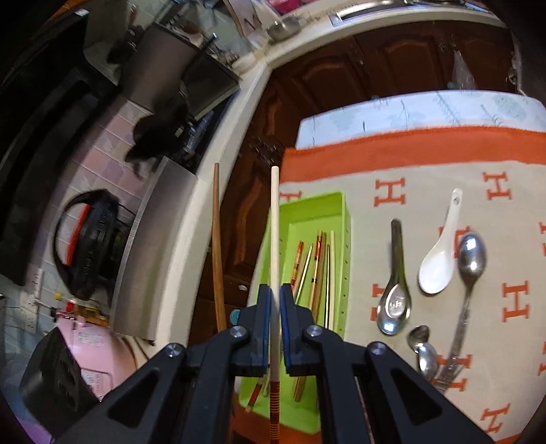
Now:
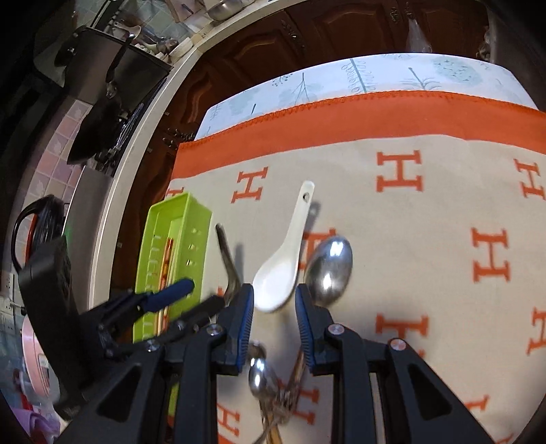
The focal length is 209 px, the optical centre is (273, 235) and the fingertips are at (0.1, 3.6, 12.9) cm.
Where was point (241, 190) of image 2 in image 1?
[382, 195]
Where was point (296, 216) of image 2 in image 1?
[450, 215]
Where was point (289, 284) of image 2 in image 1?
[450, 270]
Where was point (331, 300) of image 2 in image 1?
[476, 278]
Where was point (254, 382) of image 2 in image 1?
[419, 365]
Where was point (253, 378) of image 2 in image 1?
[419, 362]
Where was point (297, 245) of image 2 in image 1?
[452, 238]
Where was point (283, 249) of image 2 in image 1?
[441, 242]
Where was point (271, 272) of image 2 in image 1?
[432, 262]
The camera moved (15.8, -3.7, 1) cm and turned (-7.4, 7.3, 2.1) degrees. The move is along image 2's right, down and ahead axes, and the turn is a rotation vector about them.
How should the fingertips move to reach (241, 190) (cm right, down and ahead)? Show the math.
In image 1: (382, 195)
Lens distortion: too large to triangulate
Estimated depth ≈ 26.2 cm
Right of the camera ≈ -4.2 cm
Down from the camera ≈ -5.8 cm
From the fingertips = (right, down, depth) − fingertips = (-4.2, -5.8, 26.2) − (0.1, 3.6, 12.9) = (-4.3, -9.4, 13.3) cm
Between the fingers? no
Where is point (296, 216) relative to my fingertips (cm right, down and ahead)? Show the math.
In image 1: (450, 215)
Lens distortion: too large to triangulate
Estimated depth ≈ 18.5 cm
Right of the camera = (x − centre x) × depth ÷ focal length = (296 − 273) × 18.5 ÷ 209 = 2.0 cm
Down from the camera = (y − centre y) × depth ÷ focal length = (216 − 235) × 18.5 ÷ 209 = -1.7 cm
From the fingertips = (right, down, depth) − fingertips = (2.0, -1.7, 18.5) − (0.1, 3.6, 12.9) = (1.9, -5.3, 5.6) cm
Between the fingers? no
